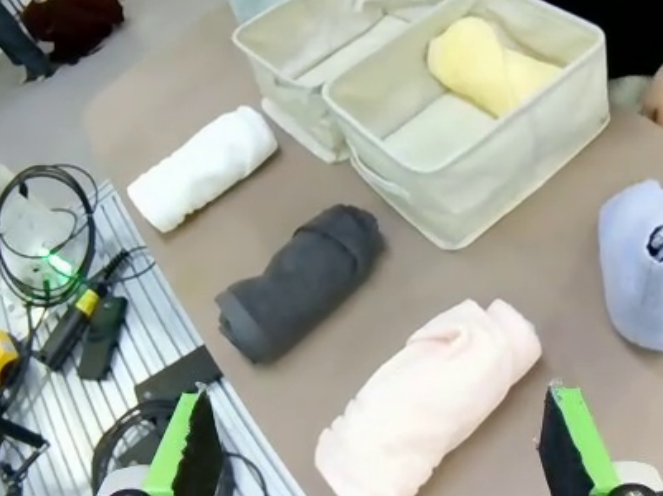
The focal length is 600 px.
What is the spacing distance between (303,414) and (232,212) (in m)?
0.318

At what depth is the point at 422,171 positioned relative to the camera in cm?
56.6

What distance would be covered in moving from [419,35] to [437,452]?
0.504 meters

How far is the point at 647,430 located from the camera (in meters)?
0.489

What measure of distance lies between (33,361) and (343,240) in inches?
27.33

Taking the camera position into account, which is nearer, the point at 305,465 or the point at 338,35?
the point at 305,465

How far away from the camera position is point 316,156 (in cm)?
82.5

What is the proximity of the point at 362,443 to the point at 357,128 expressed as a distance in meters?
0.328

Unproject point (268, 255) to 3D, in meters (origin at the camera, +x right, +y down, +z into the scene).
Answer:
(-0.080, 0.010, 0.757)

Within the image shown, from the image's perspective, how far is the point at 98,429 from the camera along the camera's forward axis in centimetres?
87.9

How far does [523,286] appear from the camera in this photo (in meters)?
0.615

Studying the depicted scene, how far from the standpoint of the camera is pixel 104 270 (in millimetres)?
1034

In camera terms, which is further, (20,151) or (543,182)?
(20,151)

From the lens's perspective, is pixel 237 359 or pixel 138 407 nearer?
pixel 237 359

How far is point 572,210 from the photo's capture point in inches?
25.30

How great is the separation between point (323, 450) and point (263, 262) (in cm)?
28.8

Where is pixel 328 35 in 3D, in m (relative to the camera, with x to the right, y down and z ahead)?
(-0.009, -0.338, 0.917)

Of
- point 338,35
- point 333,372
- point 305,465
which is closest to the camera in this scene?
point 305,465

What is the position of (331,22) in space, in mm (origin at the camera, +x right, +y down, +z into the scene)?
(-4, -357, 907)

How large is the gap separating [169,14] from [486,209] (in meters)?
3.018

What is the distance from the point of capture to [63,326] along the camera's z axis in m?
0.975

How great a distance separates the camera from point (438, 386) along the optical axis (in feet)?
1.656

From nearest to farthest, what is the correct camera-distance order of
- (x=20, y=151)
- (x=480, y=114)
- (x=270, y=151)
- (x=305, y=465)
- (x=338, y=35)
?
1. (x=305, y=465)
2. (x=480, y=114)
3. (x=270, y=151)
4. (x=338, y=35)
5. (x=20, y=151)
